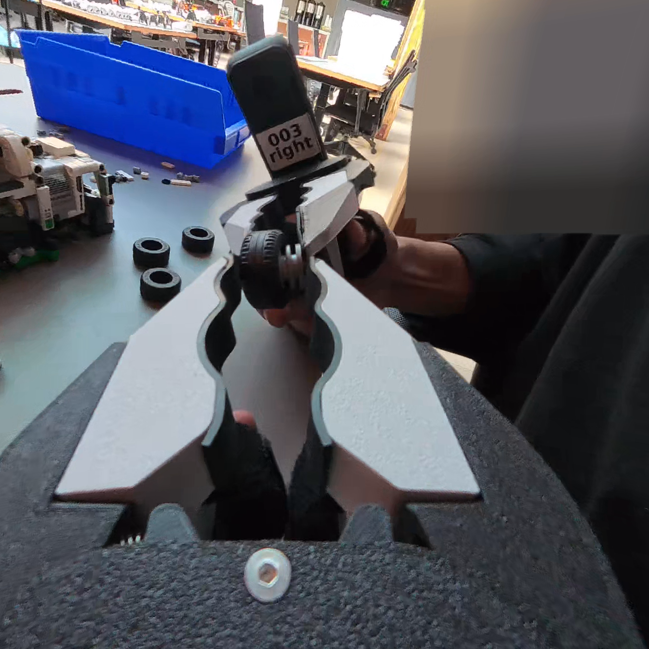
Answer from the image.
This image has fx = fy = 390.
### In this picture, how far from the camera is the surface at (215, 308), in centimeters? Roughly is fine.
10 centimeters.

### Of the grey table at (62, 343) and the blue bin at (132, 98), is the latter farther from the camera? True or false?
True.

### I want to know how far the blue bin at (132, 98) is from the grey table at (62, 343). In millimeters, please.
408 millimeters.

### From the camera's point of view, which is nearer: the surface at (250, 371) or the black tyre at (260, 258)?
The black tyre at (260, 258).

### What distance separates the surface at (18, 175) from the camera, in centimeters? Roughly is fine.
22 centimeters.

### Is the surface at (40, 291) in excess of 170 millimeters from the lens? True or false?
True.

